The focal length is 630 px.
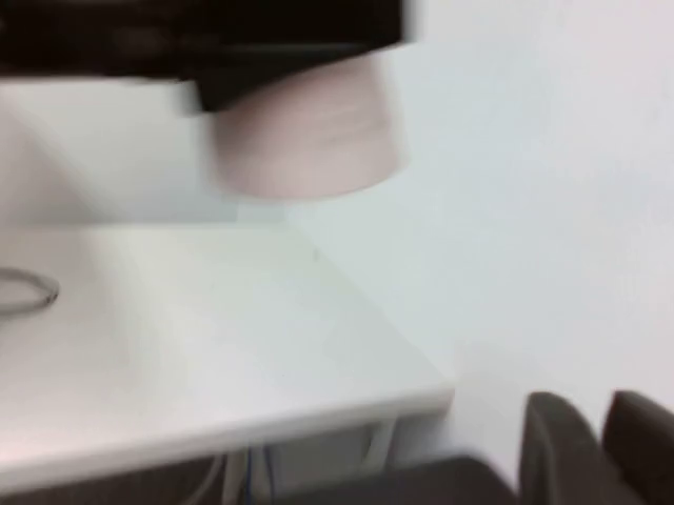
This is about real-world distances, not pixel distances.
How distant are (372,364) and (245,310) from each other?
192 mm

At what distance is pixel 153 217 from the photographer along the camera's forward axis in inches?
45.78

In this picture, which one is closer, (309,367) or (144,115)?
(309,367)

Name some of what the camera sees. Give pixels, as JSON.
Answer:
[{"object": "cup", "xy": [306, 138]}]

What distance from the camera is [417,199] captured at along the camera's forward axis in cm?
79.1

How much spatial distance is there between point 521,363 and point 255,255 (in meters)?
0.50

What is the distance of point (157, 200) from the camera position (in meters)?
1.15

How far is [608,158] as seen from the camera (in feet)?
1.78

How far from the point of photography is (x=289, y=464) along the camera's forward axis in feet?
2.68

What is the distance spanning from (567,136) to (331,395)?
36.4 centimetres

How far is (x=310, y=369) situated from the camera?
2.457ft

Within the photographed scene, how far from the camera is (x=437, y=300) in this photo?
77.4 cm

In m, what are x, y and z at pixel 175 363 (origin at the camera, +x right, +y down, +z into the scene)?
(-0.174, 0.118, 0.725)

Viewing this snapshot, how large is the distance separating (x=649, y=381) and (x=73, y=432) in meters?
0.51

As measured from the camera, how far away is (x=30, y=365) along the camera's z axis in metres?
0.69

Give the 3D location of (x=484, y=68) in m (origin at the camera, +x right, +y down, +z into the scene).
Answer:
(0.162, -0.199, 0.665)

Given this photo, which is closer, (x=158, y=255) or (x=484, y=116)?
(x=484, y=116)

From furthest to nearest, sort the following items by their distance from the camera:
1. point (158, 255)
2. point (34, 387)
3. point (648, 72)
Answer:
point (158, 255) > point (34, 387) > point (648, 72)
